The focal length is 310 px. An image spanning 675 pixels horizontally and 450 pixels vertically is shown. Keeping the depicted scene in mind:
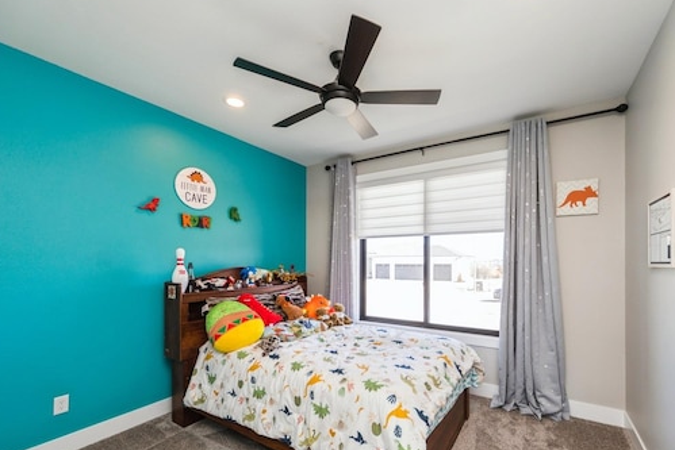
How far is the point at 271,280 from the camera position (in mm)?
3390

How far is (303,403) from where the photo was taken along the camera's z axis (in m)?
1.78

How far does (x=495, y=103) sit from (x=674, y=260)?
66.4 inches

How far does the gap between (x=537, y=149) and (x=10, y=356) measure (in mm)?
4043

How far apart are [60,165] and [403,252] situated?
9.98 ft

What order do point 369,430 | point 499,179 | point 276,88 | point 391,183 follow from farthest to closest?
point 391,183, point 499,179, point 276,88, point 369,430

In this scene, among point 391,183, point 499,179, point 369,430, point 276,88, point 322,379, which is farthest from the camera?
point 391,183

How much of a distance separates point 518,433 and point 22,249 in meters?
3.61

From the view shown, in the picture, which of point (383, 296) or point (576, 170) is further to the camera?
point (383, 296)

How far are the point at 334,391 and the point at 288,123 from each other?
1.79 meters

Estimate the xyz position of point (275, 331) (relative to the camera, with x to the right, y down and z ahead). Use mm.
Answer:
(-491, 880, 2531)

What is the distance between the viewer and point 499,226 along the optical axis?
2.86 metres

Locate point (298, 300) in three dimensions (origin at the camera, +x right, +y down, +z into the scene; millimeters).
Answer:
(-400, 826, 3339)

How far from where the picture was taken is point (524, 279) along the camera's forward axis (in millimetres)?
2546

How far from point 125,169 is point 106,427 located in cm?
194

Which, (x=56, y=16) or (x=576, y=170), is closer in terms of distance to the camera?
(x=56, y=16)

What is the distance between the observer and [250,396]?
6.70 ft

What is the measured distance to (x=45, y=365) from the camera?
213 cm

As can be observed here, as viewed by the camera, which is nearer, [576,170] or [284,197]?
[576,170]

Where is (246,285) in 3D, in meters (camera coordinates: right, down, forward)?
(-0.88, 0.62, 3.13)

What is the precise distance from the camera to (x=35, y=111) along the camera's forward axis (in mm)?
2226

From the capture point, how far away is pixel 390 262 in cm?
371

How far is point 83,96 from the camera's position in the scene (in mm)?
2437
